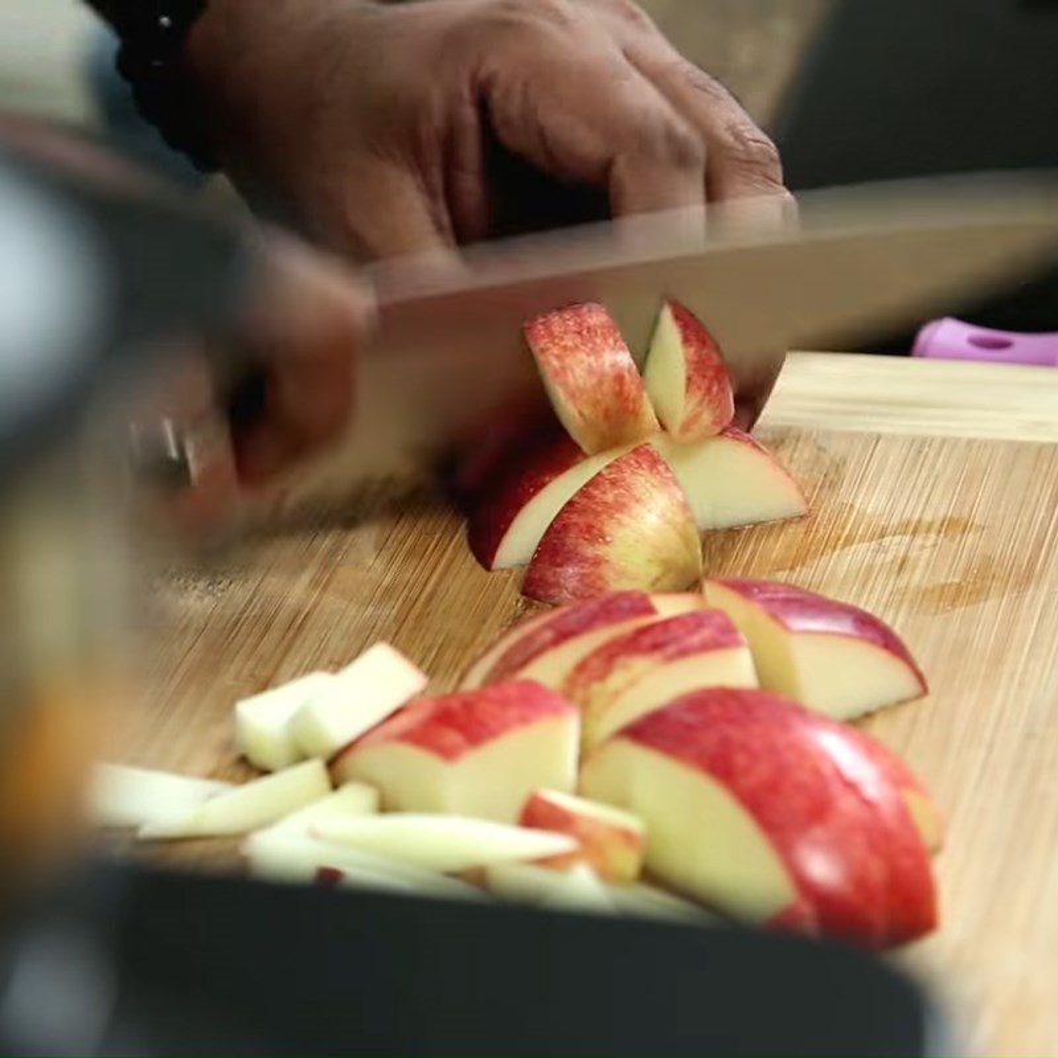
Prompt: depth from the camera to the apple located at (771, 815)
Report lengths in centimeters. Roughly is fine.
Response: 60 centimeters.

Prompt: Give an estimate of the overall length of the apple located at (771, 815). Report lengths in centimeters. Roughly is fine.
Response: 7 centimeters.

